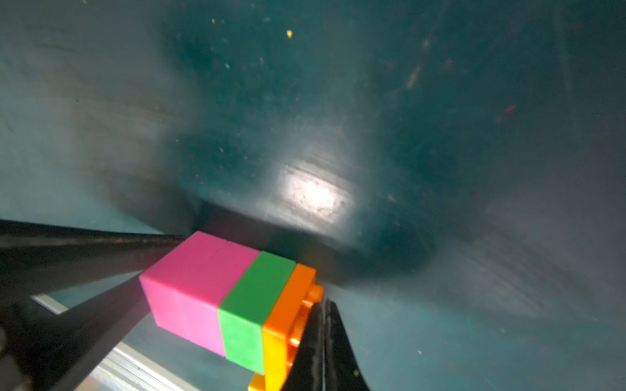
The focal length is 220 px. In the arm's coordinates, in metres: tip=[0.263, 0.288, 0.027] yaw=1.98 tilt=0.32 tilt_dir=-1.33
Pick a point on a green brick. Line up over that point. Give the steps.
Green brick: pixel (244, 310)
Going straight down, the gripper lands at: (326, 287)
Offset right in the image ≈ -0.025 m
Offset up in the image ≈ 0.010 m (as if seen from straight overhead; perspective puts the point's pixel below the landing spot)
Image right, in the arm's axes = (cos(yaw), sin(yaw)) = (cos(1.98), sin(1.98)) = (-0.398, 0.917)
Image up, in the arm's axes = (-sin(yaw), cos(yaw)) = (-0.917, -0.398)
Move = offset right · image right + offset up · image up = -0.025 · (-0.398, 0.917) + 0.010 · (-0.917, -0.398) = (0.001, -0.027) m
Target = tip + move = (0.263, 0.288) + (0.001, -0.027) = (0.264, 0.261) m
Length of the move = √(0.001² + (-0.027)²) = 0.027 m
Lined up before the move (within 0.02 m)? 0.027 ≥ 0.02, so no
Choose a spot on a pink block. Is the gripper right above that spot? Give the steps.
Pink block: pixel (205, 289)
Going straight down, the gripper lands at: (326, 287)
Offset right in the image ≈ -0.044 m
Offset up in the image ≈ 0.014 m
Image right, in the arm's axes = (cos(yaw), sin(yaw)) = (cos(1.98), sin(1.98)) = (-0.398, 0.917)
Image up, in the arm's axes = (-sin(yaw), cos(yaw)) = (-0.917, -0.398)
Move = offset right · image right + offset up · image up = -0.044 · (-0.398, 0.917) + 0.014 · (-0.917, -0.398) = (0.005, -0.046) m
Target = tip + move = (0.263, 0.288) + (0.005, -0.046) = (0.268, 0.242) m
Length of the move = √(0.005² + (-0.046)²) = 0.046 m
Lined up (within 0.02 m)? 0.046 ≥ 0.02, so no
